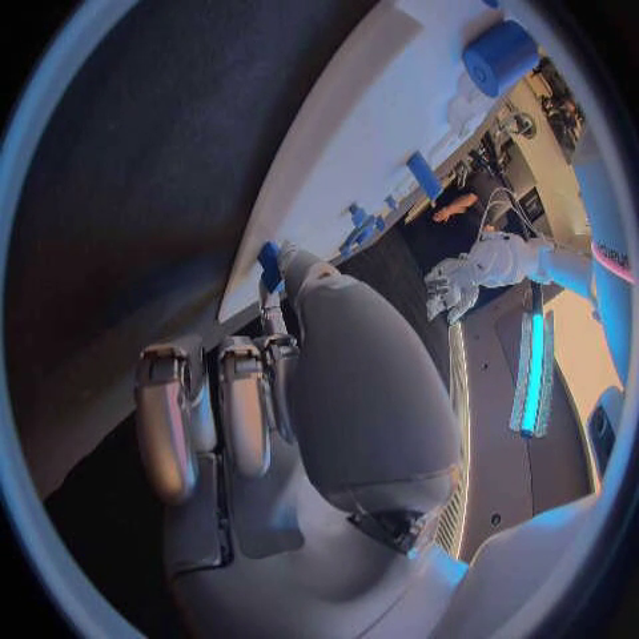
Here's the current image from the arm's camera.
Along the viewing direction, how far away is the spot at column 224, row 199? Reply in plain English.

Measured from the camera, the spot at column 224, row 199 is 2.7 in away.

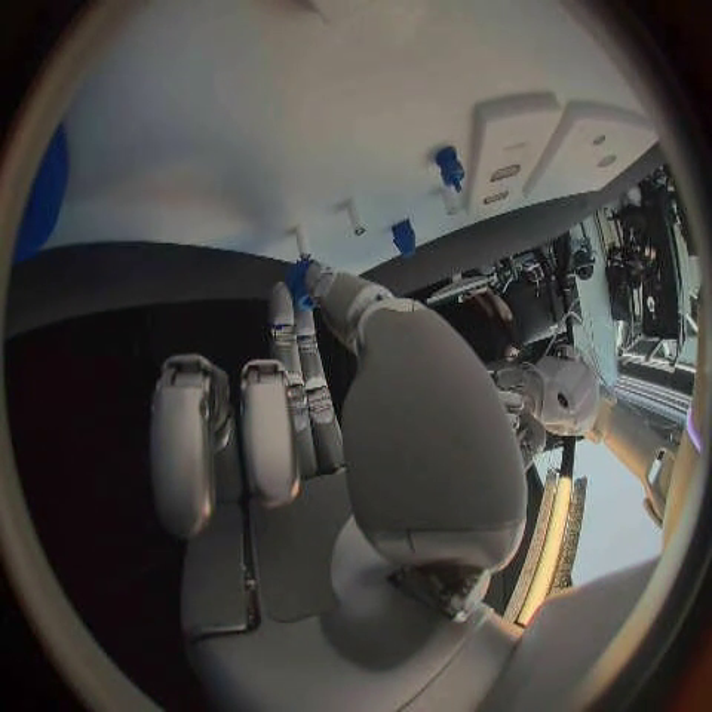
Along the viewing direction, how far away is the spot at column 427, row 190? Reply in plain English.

Measured from the camera, the spot at column 427, row 190 is 4.9 in away.

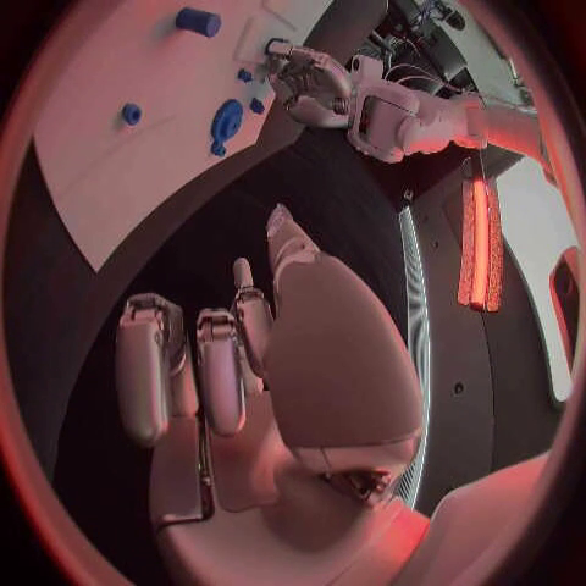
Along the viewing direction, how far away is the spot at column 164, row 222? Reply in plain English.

Measured from the camera, the spot at column 164, row 222 is 9.5 in away.

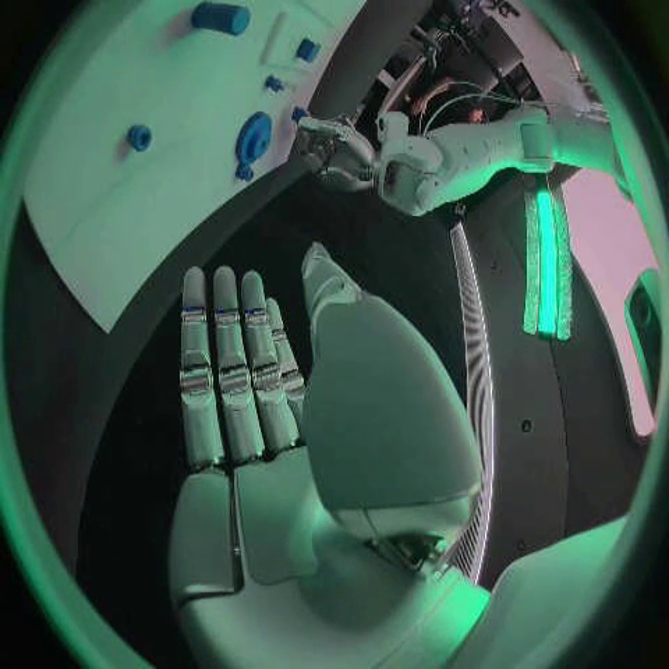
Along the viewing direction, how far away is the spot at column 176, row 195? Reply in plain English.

Measured from the camera, the spot at column 176, row 195 is 5.3 in away.

